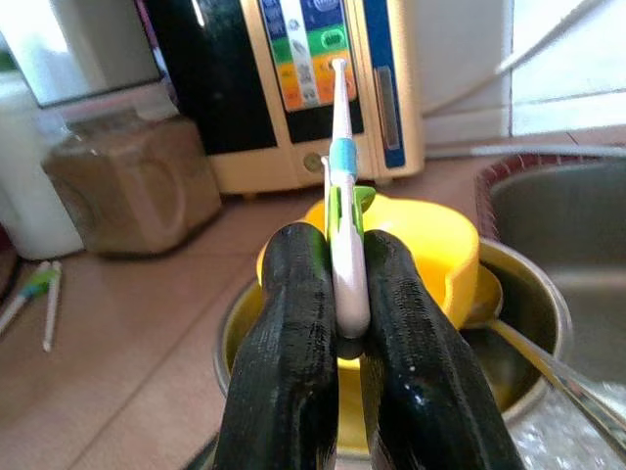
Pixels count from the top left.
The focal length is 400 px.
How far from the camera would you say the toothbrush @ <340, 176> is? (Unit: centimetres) 10.4 centimetres
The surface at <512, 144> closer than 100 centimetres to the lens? yep
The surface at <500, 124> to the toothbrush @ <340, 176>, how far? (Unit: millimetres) 452 millimetres
